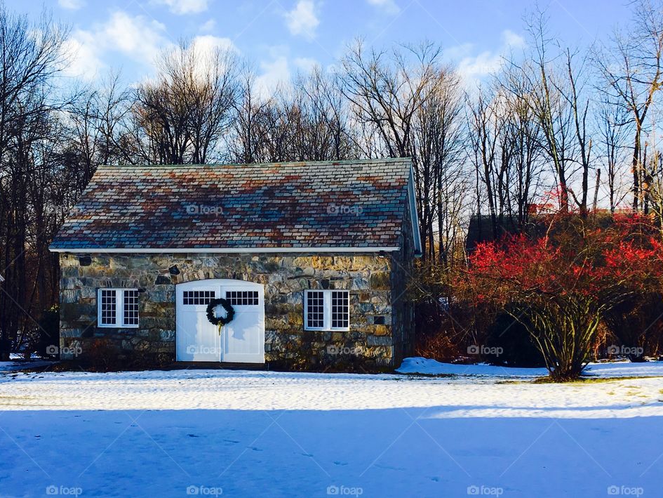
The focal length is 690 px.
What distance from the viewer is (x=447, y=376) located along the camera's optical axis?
17845mm

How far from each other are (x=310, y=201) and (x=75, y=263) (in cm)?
705

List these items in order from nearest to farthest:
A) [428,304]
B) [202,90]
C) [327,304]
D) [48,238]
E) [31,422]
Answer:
[31,422] → [327,304] → [428,304] → [48,238] → [202,90]

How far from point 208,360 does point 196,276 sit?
2388mm

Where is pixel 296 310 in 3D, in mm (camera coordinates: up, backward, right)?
(-1670, -18750, -960)

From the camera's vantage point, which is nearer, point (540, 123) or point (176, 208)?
point (176, 208)

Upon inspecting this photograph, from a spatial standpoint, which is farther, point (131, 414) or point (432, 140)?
point (432, 140)

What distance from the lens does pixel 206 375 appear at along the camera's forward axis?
55.7ft

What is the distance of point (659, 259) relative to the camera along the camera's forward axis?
16.2 metres

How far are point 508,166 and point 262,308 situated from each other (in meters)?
19.0

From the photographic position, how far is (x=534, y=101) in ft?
103

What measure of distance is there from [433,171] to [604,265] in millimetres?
16496

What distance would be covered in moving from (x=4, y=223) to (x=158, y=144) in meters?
9.15

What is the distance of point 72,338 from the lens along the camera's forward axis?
19.8 meters

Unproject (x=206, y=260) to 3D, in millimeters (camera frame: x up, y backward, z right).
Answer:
(-314, -19186, -3497)

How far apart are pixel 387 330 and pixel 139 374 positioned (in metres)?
6.56

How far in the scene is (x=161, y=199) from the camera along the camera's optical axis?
2120 cm

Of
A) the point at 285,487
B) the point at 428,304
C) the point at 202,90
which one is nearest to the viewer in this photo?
the point at 285,487

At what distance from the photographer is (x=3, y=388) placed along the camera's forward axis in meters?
15.1

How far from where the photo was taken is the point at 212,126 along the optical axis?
121 feet

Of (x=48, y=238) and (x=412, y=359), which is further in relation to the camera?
(x=48, y=238)

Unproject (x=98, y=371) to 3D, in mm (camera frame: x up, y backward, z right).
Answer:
(-3293, -18481, -6284)

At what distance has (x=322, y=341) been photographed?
18687 mm
